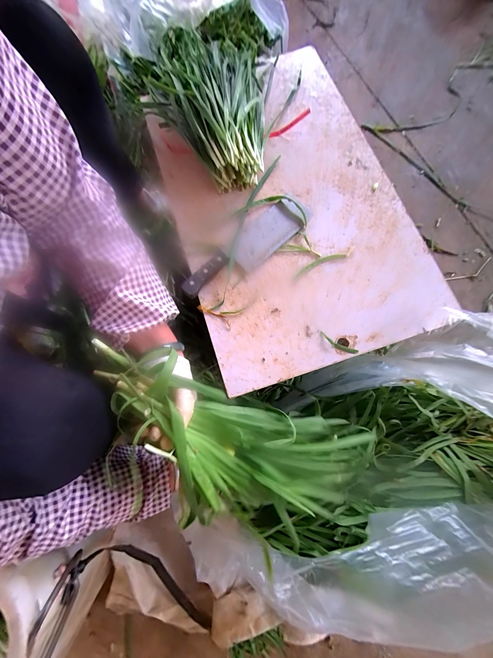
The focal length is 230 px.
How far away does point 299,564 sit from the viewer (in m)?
0.314

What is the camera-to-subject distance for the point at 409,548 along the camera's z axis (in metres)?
0.310

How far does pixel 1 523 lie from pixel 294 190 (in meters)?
0.596

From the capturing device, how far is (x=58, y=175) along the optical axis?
0.805 feet

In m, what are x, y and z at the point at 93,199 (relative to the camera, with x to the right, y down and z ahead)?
(-0.187, -0.159, 0.286)

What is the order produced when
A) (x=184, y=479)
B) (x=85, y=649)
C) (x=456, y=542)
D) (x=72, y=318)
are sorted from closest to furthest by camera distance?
(x=184, y=479) < (x=456, y=542) < (x=72, y=318) < (x=85, y=649)

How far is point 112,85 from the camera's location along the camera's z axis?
74.6 cm

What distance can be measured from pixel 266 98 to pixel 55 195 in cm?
49.7

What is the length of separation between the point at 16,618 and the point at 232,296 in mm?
513

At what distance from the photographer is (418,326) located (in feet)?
1.253

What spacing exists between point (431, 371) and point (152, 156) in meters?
1.016

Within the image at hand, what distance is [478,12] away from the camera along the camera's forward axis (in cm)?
87.6

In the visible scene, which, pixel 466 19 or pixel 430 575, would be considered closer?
pixel 430 575

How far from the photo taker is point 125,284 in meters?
0.316

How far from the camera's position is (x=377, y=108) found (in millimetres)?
848

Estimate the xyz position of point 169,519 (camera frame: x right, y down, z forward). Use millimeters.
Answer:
(-209, 514, 629)

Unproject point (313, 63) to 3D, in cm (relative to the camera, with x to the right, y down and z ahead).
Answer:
(14.2, -56.5, 49.7)

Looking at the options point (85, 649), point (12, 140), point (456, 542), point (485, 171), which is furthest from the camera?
point (485, 171)

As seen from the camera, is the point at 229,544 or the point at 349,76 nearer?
the point at 229,544

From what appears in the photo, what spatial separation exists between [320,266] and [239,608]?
72.4 cm

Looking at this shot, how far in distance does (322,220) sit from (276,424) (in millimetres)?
361

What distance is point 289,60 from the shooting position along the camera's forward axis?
50.7cm
